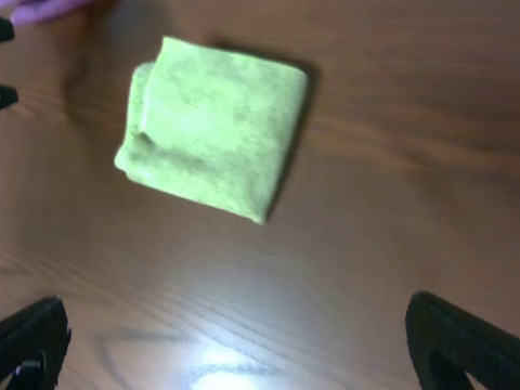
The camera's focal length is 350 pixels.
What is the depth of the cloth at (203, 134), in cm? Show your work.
Actual size ≈ 12.9 cm
Edges: (184, 197), (229, 52)
Size in pixels = √((229 - 184)² + (197 - 52)²) = 152 px
Distance = focal length × actual size / size in pixels = 350 × 12.9 / 152 = 29.7 cm
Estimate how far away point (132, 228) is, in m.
0.357
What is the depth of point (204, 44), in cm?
36.6
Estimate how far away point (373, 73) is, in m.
0.293
